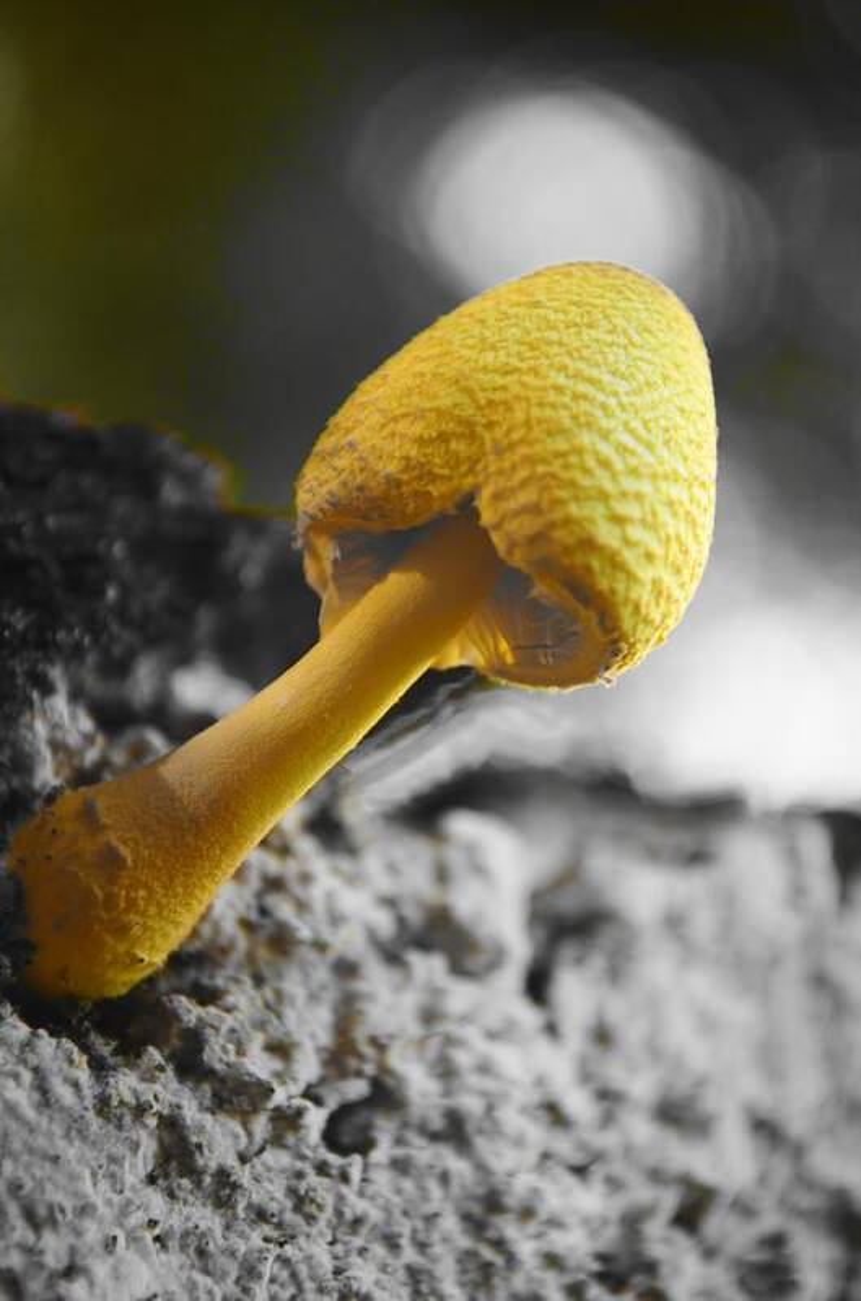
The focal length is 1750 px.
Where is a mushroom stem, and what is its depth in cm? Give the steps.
Position in the image: (231, 779)
Edge pixels: (26, 974), (490, 544)
Apparent size = sqrt((490 - 26)^2 + (974 - 544)^2) = 633 px
Physical size: about 3.6 cm
Depth = focal length * physical size / apparent size = 1750 * 3.6 / 633 = 10.0 cm
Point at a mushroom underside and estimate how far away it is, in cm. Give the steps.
Position in the image: (490, 630)
Edge pixels: (305, 546), (611, 663)
Apparent size = sqrt((611 - 305)^2 + (663 - 546)^2) = 328 px
Physical size: about 1.9 cm
Depth = focal length * physical size / apparent size = 1750 * 1.9 / 328 = 10.1 cm
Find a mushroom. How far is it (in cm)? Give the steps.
Position in the image: (415, 577)
Edge pixels: (25, 974), (689, 316)
Apparent size = sqrt((689 - 25)^2 + (974 - 316)^2) = 935 px
Physical size: about 5.2 cm
Depth = focal length * physical size / apparent size = 1750 * 5.2 / 935 = 9.7 cm
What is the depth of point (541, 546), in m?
0.090
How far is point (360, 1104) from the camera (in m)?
0.111
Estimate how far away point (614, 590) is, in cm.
9.0
